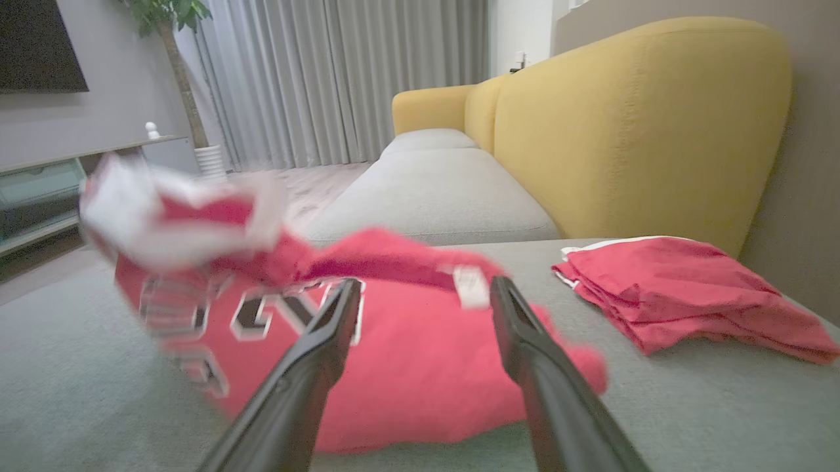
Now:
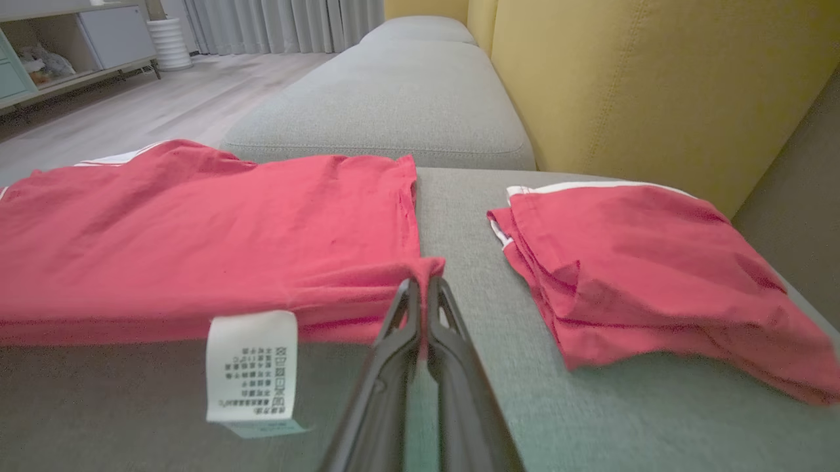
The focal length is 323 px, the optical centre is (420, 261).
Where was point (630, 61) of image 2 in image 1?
[623, 154]
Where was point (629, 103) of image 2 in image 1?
[628, 183]
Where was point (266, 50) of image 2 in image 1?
[292, 165]
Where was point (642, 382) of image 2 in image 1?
[697, 359]
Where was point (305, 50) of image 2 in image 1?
[325, 163]
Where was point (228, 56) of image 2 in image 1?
[259, 172]
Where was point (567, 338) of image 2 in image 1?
[641, 332]
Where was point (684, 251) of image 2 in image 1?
[701, 273]
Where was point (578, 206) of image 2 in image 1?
[620, 254]
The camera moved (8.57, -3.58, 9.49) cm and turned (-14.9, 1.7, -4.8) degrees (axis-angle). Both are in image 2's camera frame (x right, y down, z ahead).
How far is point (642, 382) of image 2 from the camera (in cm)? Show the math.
Match in image 1: (697, 359)
Lens distortion: small
Corrected for the turn = (697, 359) rotated by (14.9, -1.7, 4.8) degrees = (663, 291)
Parallax in y = 291 − 382 = -91 px
Pixels from centre = 291 − 261 = 30 px
Depth = (focal length × move down − pixels from centre × move ahead) / parallax = (323 × (-3.58) − 30 × 9.49) / (-91) = (-1156.34 − 284.7) / (-91) = -1441.04 / (-91) = 15.8 cm
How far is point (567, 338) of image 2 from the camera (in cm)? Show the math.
Match in image 1: (641, 332)
Lens distortion: small
Corrected for the turn = (641, 332) rotated by (14.9, -1.7, 4.8) degrees = (618, 263)
Parallax in y = 263 − 338 = -75 px
Pixels from centre = 263 − 261 = 2 px
Depth = (focal length × move down − pixels from centre × move ahead) / parallax = (323 × (-3.58) − 2 × 9.49) / (-75) = (-1156.34 − 18.98) / (-75) = -1175.32 / (-75) = 15.7 cm
